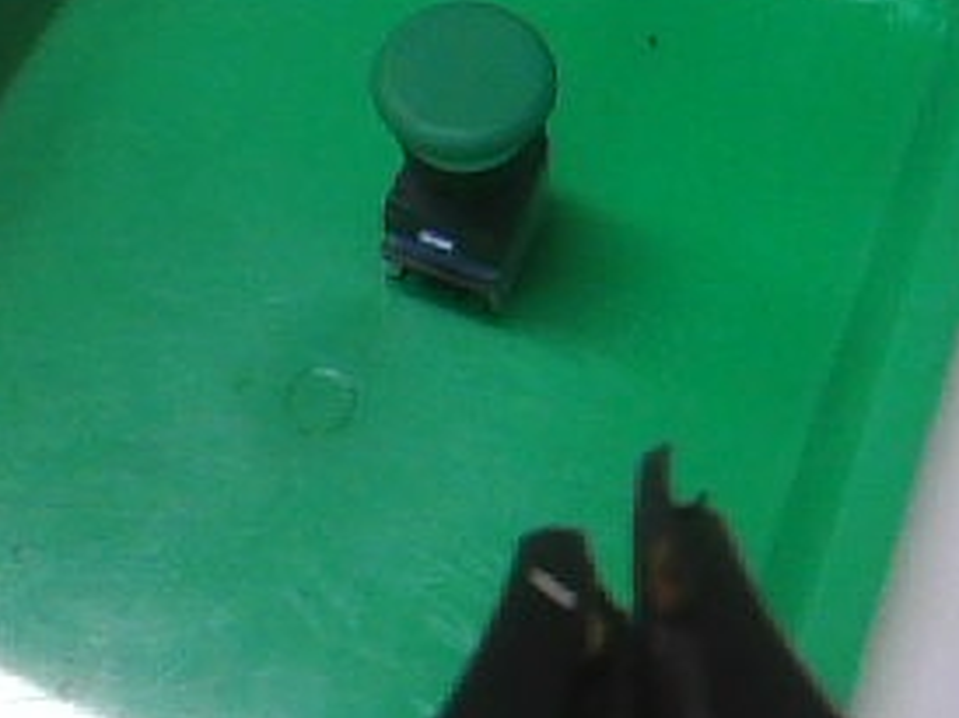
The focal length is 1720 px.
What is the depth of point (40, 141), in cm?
42.0
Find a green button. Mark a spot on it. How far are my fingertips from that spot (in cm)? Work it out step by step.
Where the fingertips would meet: pixel (639, 660), depth ≈ 11.7 cm
Green button: pixel (460, 71), depth ≈ 35.0 cm
Ahead = object depth - fingertip depth = 35.0 - 11.7 = 23.3 cm
Right of the fingertips ≈ -3.0 cm
Down from the fingertips ≈ -5.5 cm
Straight-line distance = sqrt(ahead^2 + right^2 + down^2) = sqrt(23.3^2 + (-3.0)^2 + (-5.5)^2) = 24.1 cm
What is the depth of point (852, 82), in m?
0.45
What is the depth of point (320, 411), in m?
0.39
